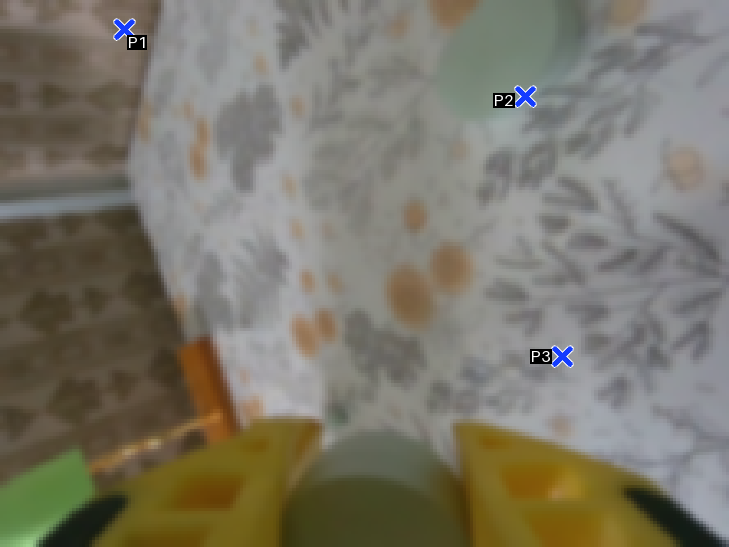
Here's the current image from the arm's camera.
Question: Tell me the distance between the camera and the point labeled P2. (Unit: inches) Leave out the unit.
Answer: 7.0

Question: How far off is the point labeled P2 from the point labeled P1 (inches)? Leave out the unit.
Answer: 20.1

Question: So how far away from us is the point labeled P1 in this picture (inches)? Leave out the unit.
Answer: 19.6

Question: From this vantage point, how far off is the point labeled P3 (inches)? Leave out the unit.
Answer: 8.3

